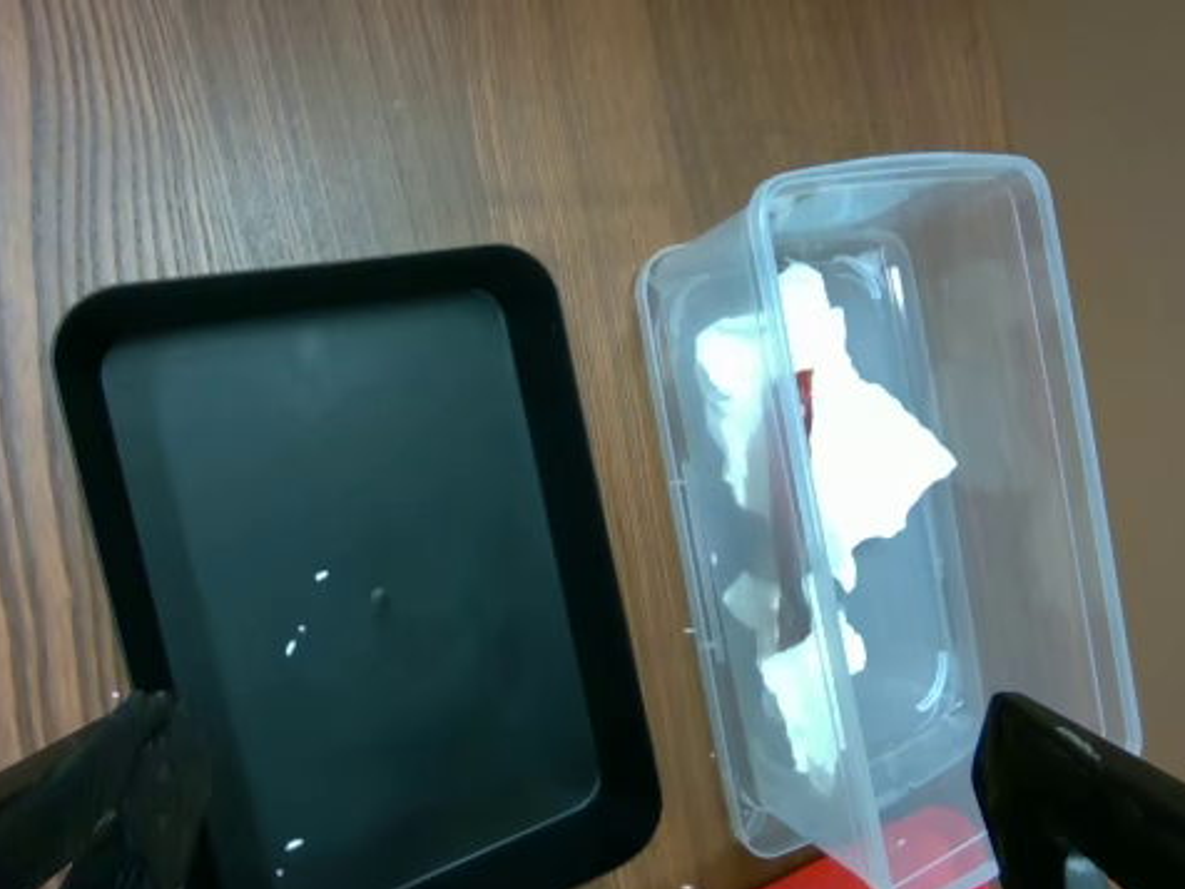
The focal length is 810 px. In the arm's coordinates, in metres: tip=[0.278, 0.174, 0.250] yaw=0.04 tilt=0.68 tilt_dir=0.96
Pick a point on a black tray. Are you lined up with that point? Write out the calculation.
Black tray: pixel (322, 412)
Where the gripper would land if lowered vertically: (301, 570)
Offset right in the image ≈ 0.006 m
Offset up in the image ≈ 0.066 m
Image right, in the arm's axes = (cos(yaw), sin(yaw)) = (cos(0.04), sin(0.04)) = (0.999, 0.040)
Image up, in the arm's axes = (-sin(yaw), cos(yaw)) = (-0.040, 0.999)
Move = offset right × image right + offset up × image up = 0.006 × (0.999, 0.040) + 0.066 × (-0.040, 0.999) = (0.003, 0.066) m
New position = tip + move = (0.278, 0.174) + (0.003, 0.066) = (0.281, 0.240) m
Length of the move = √(0.003² + 0.066²) = 0.066 m
Lined up (within 0.02 m)? 0.066 ≥ 0.02, so no
